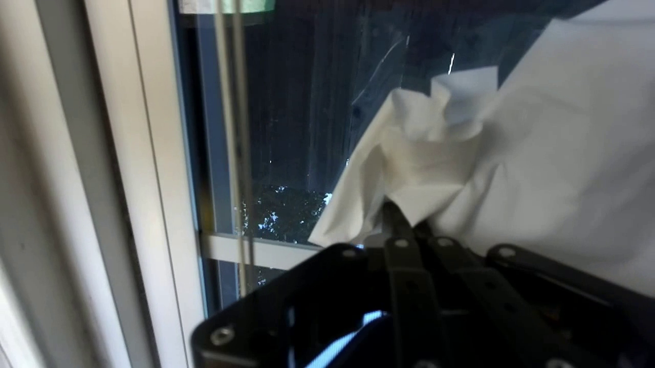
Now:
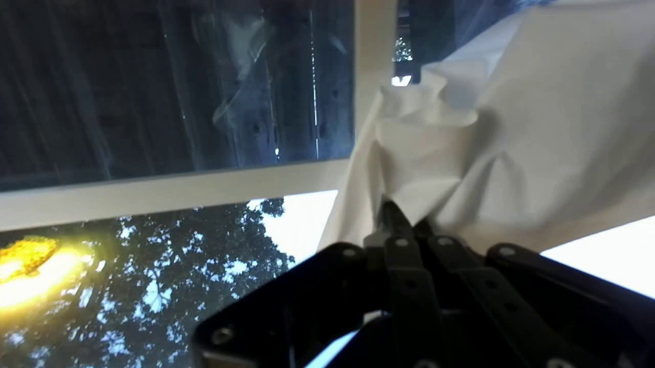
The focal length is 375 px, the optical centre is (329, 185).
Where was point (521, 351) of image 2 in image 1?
on the gripper
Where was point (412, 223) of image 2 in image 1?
on the gripper
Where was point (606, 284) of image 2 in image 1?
on the gripper
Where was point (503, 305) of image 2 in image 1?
on the gripper
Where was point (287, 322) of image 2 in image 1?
on the gripper
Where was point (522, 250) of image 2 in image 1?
on the gripper
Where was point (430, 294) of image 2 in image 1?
on the gripper
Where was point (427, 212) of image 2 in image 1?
moved
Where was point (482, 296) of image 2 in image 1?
on the gripper
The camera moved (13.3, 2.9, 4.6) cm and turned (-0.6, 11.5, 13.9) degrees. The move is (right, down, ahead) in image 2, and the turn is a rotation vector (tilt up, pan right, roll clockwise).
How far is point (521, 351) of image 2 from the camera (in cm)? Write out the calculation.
Match in image 1: it moves with the camera, so can't triangulate
Estimated depth ~ 7.4 cm
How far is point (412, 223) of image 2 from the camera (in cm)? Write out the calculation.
Match in image 1: it moves with the camera, so can't triangulate
Estimated depth ~ 14.9 cm
